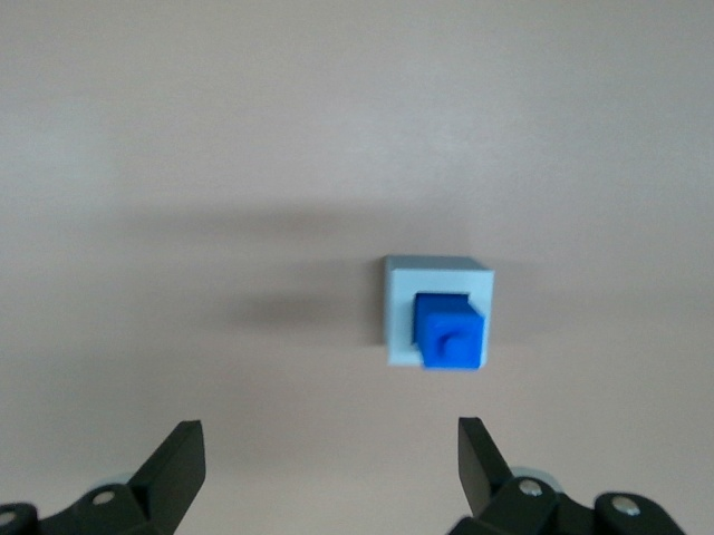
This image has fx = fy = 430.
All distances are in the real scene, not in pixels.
Any idea how far the spot at pixel (291,377) is from the spot at pixel (619,249)? Reply in plain English.
Answer:
The spot at pixel (291,377) and the spot at pixel (619,249) sit about 39 centimetres from each other.
Any idea how far the spot at pixel (174,58) is from the spot at pixel (500,37)? Reply in plain English.
Answer:
The spot at pixel (174,58) and the spot at pixel (500,37) sit about 32 centimetres from each other.
Any idea how far the spot at pixel (18,69) is from the spot at pixel (233,249)? Reply in plain English.
Answer:
The spot at pixel (18,69) and the spot at pixel (233,249) sit about 27 centimetres from each other.
Checking: how far is the spot at pixel (500,37) from my camera right now? Reply in plain English.
Answer:
In camera coordinates, the spot at pixel (500,37) has a depth of 42 centimetres.
I want to know how far the spot at pixel (18,69) is from the camera. Reply in plain English.
Answer:
The distance from the camera to the spot at pixel (18,69) is 42 centimetres.
Less than 80 centimetres between the lens and the spot at pixel (619,249)?
Answer:
yes
Depth of the spot at pixel (233,249) from the viewer? Reply in plain English.
Answer:
Measured from the camera, the spot at pixel (233,249) is 45 centimetres away.
Estimate the camera's range to the spot at pixel (305,113). Reply in plain English.
Answer:
Seen from the camera, the spot at pixel (305,113) lies at a depth of 43 centimetres.
